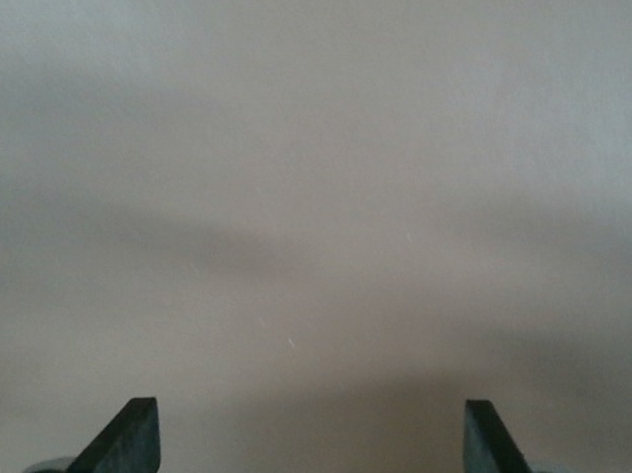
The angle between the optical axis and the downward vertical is 14°.
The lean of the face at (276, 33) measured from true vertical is 90°.
